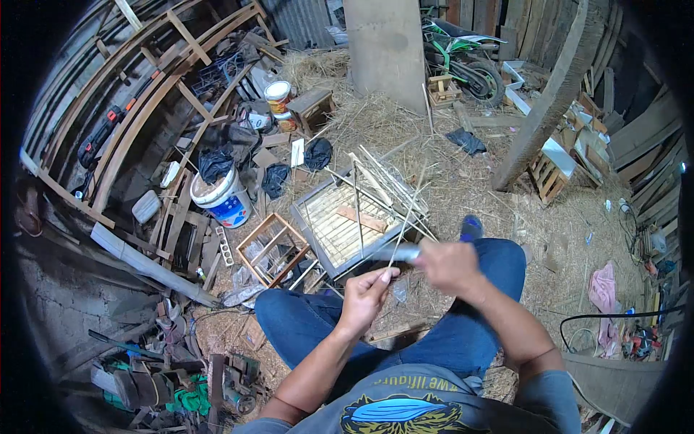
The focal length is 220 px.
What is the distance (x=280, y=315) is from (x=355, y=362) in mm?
254

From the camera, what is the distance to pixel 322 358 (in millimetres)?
336

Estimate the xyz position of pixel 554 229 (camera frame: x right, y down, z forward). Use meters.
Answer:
(1.072, 0.033, 0.844)

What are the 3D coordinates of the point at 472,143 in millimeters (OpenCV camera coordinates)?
(695, -473, 1135)

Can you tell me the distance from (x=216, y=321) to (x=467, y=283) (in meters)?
1.185

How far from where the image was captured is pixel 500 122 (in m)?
1.218

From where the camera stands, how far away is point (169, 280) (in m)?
0.764

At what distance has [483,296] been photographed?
0.321 metres

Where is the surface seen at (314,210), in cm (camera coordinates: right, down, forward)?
(-15.2, -4.7, 81.4)

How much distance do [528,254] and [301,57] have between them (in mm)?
2190

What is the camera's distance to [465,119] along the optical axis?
119.4 cm

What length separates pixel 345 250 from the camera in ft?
2.395

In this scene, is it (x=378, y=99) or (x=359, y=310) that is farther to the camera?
(x=378, y=99)

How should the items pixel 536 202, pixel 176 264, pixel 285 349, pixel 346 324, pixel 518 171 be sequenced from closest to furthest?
pixel 346 324, pixel 285 349, pixel 518 171, pixel 536 202, pixel 176 264

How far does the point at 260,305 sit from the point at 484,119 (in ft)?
5.472

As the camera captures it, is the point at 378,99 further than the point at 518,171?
Yes

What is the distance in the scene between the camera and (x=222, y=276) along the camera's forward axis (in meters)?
1.143

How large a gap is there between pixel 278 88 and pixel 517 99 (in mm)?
1709

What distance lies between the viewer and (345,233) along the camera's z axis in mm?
756

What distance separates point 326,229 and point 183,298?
3.877 ft

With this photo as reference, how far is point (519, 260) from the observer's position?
0.444 metres

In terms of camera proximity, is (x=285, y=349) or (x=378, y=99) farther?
(x=378, y=99)

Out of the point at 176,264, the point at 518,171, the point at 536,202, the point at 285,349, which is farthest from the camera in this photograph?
the point at 176,264
